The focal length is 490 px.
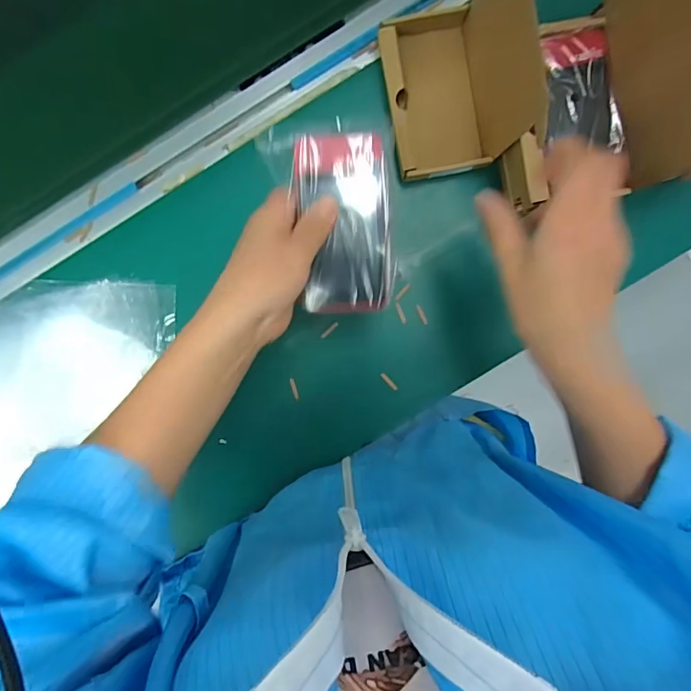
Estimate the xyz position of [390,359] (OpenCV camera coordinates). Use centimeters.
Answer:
(4.5, 1.3, 48.9)

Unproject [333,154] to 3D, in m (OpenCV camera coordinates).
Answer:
(-0.008, -0.130, 0.336)

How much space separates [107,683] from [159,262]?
1.136 feet

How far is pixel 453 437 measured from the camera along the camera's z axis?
1.406 ft

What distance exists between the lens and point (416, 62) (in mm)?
445

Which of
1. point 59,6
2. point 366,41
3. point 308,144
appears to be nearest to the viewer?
point 308,144

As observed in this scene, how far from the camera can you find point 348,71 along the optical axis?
0.453 meters

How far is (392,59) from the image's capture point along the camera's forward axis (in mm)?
426

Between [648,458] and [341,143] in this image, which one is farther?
[341,143]

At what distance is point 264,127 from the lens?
0.457m

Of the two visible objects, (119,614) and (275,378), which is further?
(275,378)

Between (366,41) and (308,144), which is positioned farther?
(366,41)

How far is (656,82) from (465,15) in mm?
183

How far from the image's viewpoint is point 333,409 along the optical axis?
485mm

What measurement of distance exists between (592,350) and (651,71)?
205 mm

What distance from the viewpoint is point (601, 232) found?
27.7 centimetres

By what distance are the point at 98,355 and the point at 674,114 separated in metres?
0.497

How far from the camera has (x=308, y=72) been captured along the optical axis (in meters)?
0.454

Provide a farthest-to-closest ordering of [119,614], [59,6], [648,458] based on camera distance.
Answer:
[59,6] → [648,458] → [119,614]

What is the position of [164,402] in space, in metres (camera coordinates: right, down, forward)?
(-0.104, 0.032, 0.283)

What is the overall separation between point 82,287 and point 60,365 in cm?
7.7

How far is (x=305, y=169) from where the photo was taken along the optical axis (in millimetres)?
337

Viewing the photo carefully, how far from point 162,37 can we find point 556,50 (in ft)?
2.132
